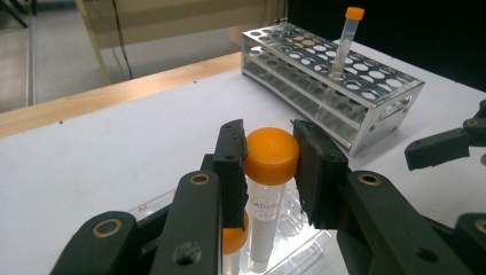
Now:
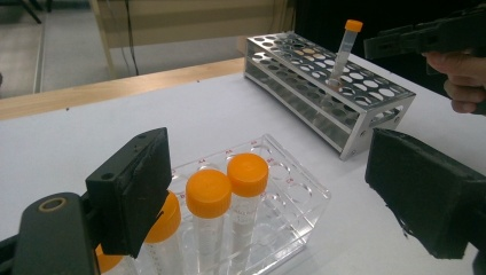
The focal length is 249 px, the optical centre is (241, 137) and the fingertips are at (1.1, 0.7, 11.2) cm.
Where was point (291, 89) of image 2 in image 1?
[292, 85]
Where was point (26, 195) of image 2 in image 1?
[27, 220]
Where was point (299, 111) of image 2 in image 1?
[301, 106]
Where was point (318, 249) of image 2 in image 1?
[335, 256]
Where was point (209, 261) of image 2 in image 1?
out of view
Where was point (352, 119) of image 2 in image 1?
[359, 114]
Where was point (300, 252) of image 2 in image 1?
[318, 261]
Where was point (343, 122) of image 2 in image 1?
[350, 117]
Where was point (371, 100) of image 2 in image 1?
[379, 92]
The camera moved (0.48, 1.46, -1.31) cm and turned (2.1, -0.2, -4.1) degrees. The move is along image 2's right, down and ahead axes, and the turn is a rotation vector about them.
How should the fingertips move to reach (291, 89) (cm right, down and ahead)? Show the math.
Match in image 1: (292, 85)
Lens distortion: small
Without the rotation = (292, 85) rotated by (-2.1, 0.2, 4.1) degrees = (296, 98)
Disparity in y = 98 - 89 = 9 px, too small to triangulate
Depth by eye ≈ 35.2 cm
Right of the camera = (x - centre x) · depth / focal length = (291 - 241) · 35.2 / 249 = 7.1 cm
Down from the camera = (y - centre y) · depth / focal length = (89 - 137) · 35.2 / 249 = -6.8 cm
Offset = (right, down, depth) - fingertips = (7.1, -6.8, 35.2) - (1.1, 0.7, 11.2) = (6.0, -7.5, 24.0) cm
Is that point where the fingertips would close? no
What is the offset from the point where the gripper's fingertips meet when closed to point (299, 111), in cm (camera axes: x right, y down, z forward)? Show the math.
Match in image 1: (301, 106)
Lens distortion: small
Without the rotation = (301, 106) rotated by (-2.1, 0.2, 4.1) degrees = (303, 120)
Disparity in y = 120 - 111 = 9 px, too small to triangulate
Depth by eye ≈ 35.3 cm
Right of the camera = (x - centre x) · depth / focal length = (299 - 241) · 35.3 / 249 = 8.2 cm
Down from the camera = (y - centre y) · depth / focal length = (111 - 137) · 35.3 / 249 = -3.7 cm
Offset = (right, down, depth) - fingertips = (8.2, -3.7, 35.3) - (1.1, 0.7, 11.2) = (7.1, -4.4, 24.1) cm
Is that point where the fingertips would close? no
